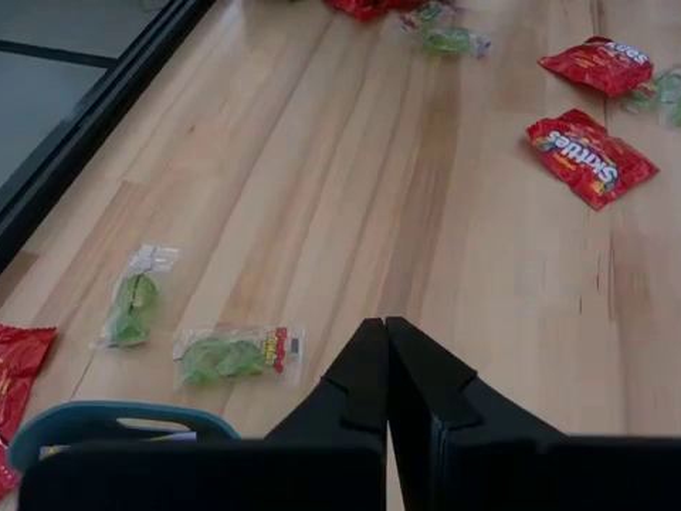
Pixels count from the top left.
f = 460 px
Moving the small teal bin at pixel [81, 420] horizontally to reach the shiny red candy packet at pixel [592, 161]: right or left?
right
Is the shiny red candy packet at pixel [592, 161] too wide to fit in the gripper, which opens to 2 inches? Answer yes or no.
yes
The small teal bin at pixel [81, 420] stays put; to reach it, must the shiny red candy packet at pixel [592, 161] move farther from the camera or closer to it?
closer
